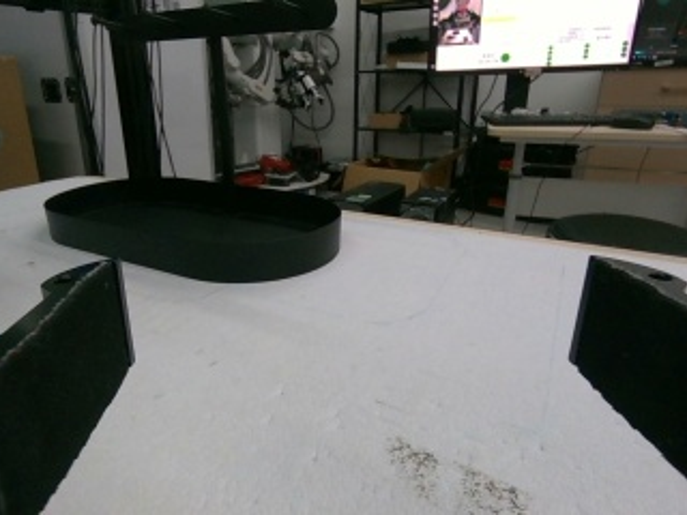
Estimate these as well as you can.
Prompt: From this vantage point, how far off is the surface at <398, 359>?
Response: I'd estimate 236 mm.

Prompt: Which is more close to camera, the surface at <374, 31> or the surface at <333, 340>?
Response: The closer one is the surface at <333, 340>.

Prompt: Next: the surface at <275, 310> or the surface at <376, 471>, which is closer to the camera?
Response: Pretty sure it's the surface at <376, 471>.

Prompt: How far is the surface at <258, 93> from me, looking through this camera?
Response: About 2672 mm from the camera.

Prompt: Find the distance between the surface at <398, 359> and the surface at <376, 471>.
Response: Roughly 75 mm in a straight line.

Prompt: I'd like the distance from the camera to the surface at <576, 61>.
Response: Looks like 1544 mm.

